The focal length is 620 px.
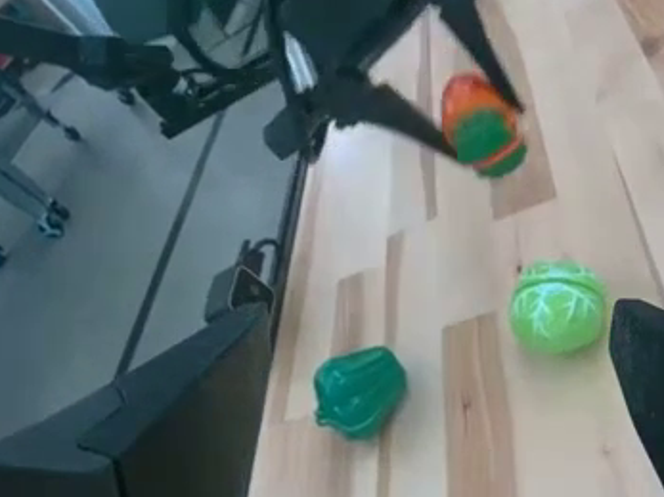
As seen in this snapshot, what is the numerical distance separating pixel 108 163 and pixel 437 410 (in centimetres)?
363.8

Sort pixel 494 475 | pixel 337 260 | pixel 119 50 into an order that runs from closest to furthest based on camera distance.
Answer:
pixel 494 475 < pixel 337 260 < pixel 119 50

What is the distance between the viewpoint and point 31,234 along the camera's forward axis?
144.51 inches

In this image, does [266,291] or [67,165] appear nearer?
[266,291]

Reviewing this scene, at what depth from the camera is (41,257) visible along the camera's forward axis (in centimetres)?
333.2

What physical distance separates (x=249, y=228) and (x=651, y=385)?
2.240 metres

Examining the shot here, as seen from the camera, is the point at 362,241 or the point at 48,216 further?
the point at 48,216

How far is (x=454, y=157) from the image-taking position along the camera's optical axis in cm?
34.7

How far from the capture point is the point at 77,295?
2784mm

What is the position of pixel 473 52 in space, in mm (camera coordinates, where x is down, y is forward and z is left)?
(-105, 323, -76)

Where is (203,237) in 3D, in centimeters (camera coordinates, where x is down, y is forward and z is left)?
(-4.3, 246.1, 49.0)

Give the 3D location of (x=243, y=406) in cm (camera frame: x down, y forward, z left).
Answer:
(2.3, 9.3, 1.3)

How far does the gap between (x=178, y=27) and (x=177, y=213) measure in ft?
8.238

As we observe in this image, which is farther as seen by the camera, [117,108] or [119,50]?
[117,108]

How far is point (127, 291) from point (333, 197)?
2.157 meters

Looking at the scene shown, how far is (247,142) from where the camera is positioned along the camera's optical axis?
2797 millimetres

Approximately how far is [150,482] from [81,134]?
4679mm

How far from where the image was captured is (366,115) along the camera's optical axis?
1.092ft

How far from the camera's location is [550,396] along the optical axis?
32.0cm

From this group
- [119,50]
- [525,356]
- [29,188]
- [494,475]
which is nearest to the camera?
[494,475]

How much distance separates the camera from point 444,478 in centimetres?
32.9

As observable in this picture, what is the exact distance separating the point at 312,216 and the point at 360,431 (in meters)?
0.244

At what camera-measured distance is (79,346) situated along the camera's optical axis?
2478mm
